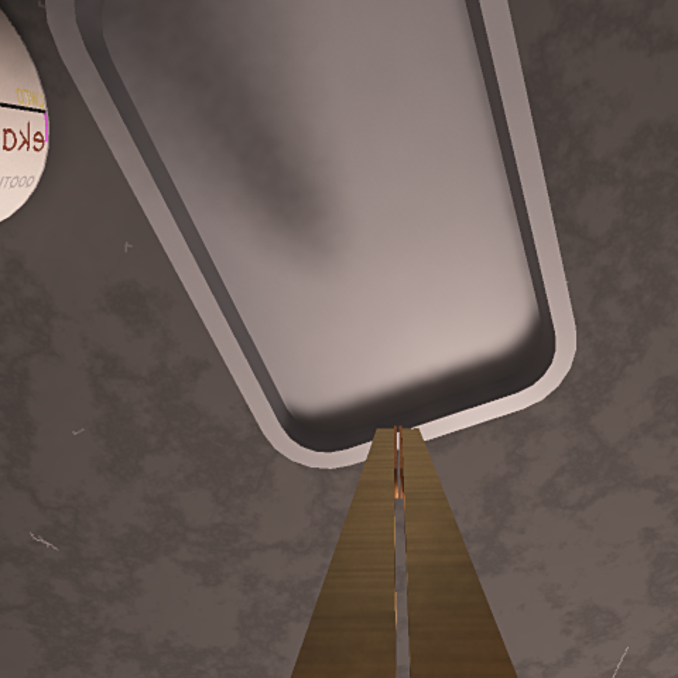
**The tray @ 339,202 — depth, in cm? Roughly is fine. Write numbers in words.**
sixteen centimetres

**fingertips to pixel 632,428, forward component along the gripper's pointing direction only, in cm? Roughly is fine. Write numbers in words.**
six centimetres

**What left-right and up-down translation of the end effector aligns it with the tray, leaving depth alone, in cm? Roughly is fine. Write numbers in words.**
two centimetres left; six centimetres up

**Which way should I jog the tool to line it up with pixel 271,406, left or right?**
left

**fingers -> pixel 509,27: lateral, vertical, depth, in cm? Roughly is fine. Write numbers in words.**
three centimetres right; eleven centimetres up; five centimetres forward

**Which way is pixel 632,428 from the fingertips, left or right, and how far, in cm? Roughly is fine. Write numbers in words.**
eleven centimetres right

